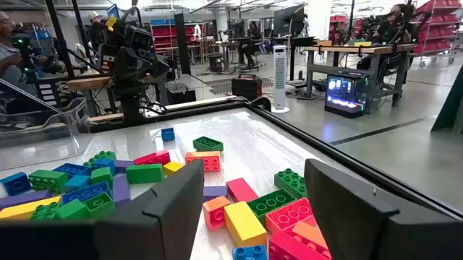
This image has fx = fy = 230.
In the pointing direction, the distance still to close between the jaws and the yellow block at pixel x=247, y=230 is 10.7 centimetres.
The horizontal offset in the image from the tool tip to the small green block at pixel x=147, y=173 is 15.9 centimetres left.
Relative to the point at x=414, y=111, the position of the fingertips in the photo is lower.
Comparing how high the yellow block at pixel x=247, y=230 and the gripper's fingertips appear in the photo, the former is lower.
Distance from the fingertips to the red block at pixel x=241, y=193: 23.8 centimetres.
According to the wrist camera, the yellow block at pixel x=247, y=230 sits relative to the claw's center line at 14.0 centimetres down.
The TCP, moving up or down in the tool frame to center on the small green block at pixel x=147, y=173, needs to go 15.7 centimetres down.
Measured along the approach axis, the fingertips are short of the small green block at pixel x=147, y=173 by 25.6 centimetres.
